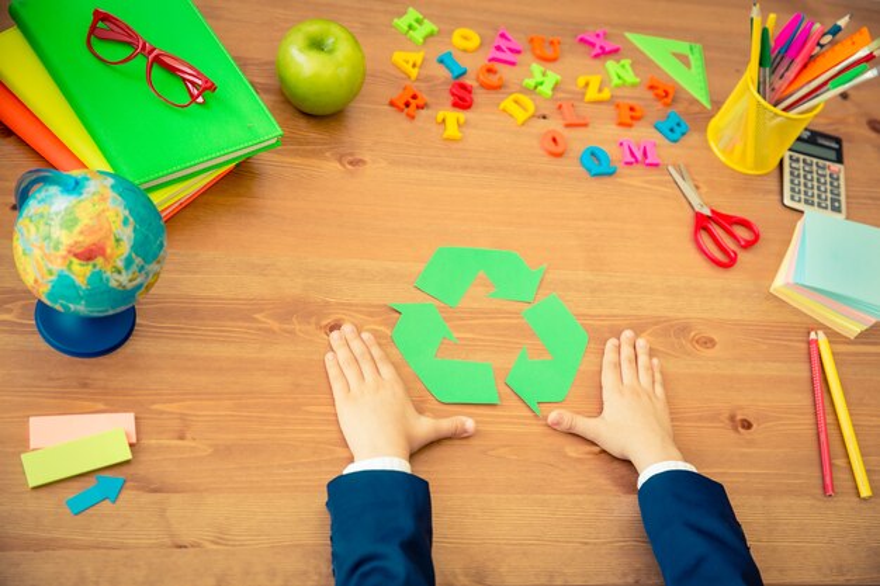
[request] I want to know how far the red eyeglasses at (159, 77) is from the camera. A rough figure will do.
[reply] 1.03 m
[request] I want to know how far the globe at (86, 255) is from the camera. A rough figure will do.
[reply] 0.84 m
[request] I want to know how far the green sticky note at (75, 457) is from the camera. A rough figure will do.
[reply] 0.91 m
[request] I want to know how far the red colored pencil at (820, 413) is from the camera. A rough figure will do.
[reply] 1.07 m
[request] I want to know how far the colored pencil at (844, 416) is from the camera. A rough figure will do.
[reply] 1.07 m
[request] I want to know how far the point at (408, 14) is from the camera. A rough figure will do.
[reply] 1.19 m
